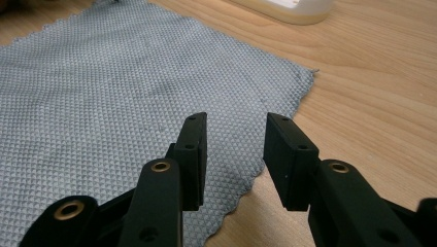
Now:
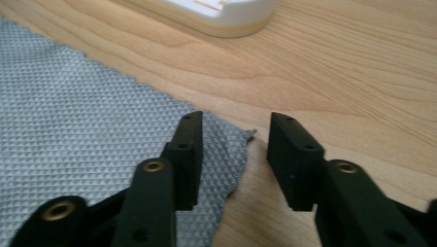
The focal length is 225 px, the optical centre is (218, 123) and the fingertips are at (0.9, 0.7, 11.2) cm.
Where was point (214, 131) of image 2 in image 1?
[291, 68]
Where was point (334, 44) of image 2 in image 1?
[372, 34]
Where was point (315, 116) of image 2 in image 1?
[357, 70]
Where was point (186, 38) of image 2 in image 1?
[268, 22]
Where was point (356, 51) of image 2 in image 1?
[388, 40]
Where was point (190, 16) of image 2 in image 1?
[273, 8]
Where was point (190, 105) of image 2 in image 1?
[274, 55]
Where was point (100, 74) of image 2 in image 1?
[213, 34]
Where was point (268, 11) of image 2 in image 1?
[327, 9]
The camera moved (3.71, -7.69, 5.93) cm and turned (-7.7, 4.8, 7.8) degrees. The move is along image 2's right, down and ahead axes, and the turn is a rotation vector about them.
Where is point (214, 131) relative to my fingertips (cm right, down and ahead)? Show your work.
In image 1: (291, 68)
Lens distortion: small
Without the rotation = (291, 68) rotated by (7.7, -4.8, -7.8) degrees = (263, 28)
Disparity in y = 28 − 131 = -103 px
Pixels from centre = 28 − 123 = -95 px
Depth = (focal length × move down − pixels from centre × move ahead) ÷ disparity = (225 × (-7.69) − (-95) × 5.93) ÷ (-103) = (-1730.25 − (-563.35)) ÷ (-103) = -1166.9 ÷ (-103) = 11.3 cm
Right of the camera = (x − centre x) × depth ÷ focal length = (214 − 218) × 11.3 ÷ 225 = -0.2 cm
Down from the camera = (y − centre y) × depth ÷ focal length = (131 − 123) × 11.3 ÷ 225 = 0.4 cm
From the fingertips = (right, down, depth) − fingertips = (-0.2, 0.4, 11.3) − (0.9, 0.7, 11.2) = (-1.1, -0.3, 0.1) cm
Between the fingers? yes
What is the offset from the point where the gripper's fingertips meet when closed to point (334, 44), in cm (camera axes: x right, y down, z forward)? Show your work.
In image 1: (372, 34)
Lens distortion: small
Without the rotation = (372, 34) rotated by (7.7, -4.8, -7.8) degrees = (340, -17)
Disparity in y = -17 − 44 = -61 px
Pixels from centre = -17 − 123 = -140 px
Depth = (focal length × move down − pixels from centre × move ahead) ÷ disparity = (225 × (-7.69) − (-140) × 5.93) ÷ (-61) = (-1730.25 − (-830.2)) ÷ (-61) = -900.05 ÷ (-61) = 14.8 cm
Right of the camera = (x − centre x) × depth ÷ focal length = (334 − 218) × 14.8 ÷ 225 = 7.6 cm
Down from the camera = (y − centre y) × depth ÷ focal length = (44 − 123) × 14.8 ÷ 225 = -5.2 cm
From the fingertips = (right, down, depth) − fingertips = (7.6, -5.2, 14.8) − (0.9, 0.7, 11.2) = (6.7, -5.9, 3.6) cm
Between the fingers? no
